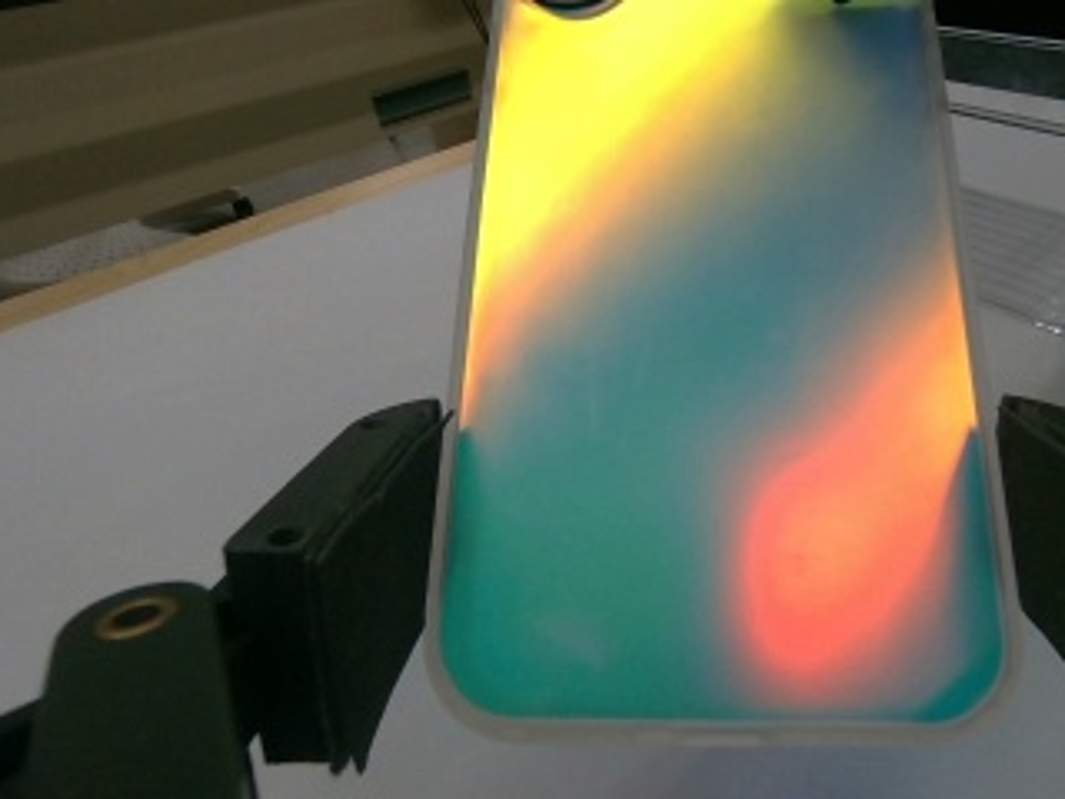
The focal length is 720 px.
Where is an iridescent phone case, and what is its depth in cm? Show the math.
Location: (720, 570)
Endpoints: (460, 369), (973, 369)
Size in pixels = 973 − 460 = 513 px
Actual size ≈ 6.4 cm
Distance = focal length × actual size ÷ size in pixels = 720 × 6.4 ÷ 513 = 9.0 cm
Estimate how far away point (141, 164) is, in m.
1.196
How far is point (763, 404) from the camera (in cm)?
8.9
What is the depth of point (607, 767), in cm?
15.8
